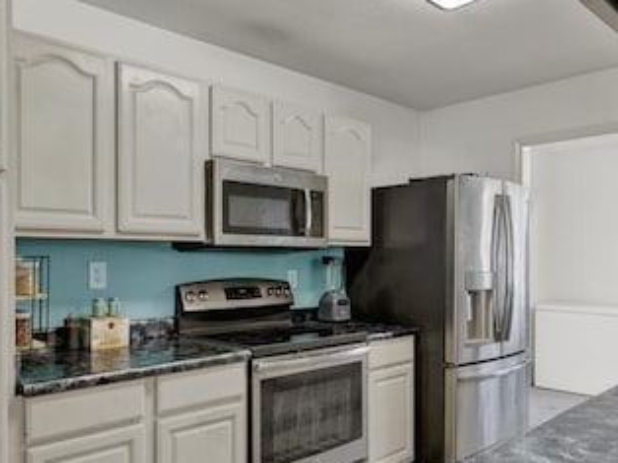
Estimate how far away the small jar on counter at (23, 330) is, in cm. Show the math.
Edges: (23, 311), (24, 348)
Actual size ≈ 14.3 cm
Size in pixels = √((24 − 23)² + (348 − 311)²) = 37 px
Focal length ≈ 560 px
Depth = focal length × actual size ÷ size in pixels = 560 × 14.3 ÷ 37 = 216.4 cm
